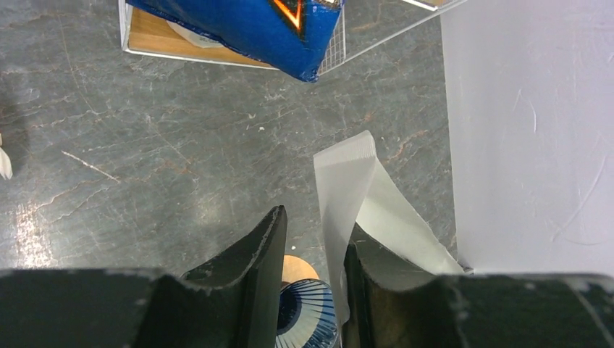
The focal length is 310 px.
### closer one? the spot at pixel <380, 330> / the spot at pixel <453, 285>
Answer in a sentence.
Of the spot at pixel <380, 330> and the spot at pixel <453, 285>, the camera is closer to the spot at pixel <453, 285>.

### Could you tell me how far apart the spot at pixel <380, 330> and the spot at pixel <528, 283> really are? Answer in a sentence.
The spot at pixel <380, 330> and the spot at pixel <528, 283> are 2.9 centimeters apart.

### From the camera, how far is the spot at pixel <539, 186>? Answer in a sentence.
The spot at pixel <539, 186> has a depth from the camera of 66.5 centimeters.

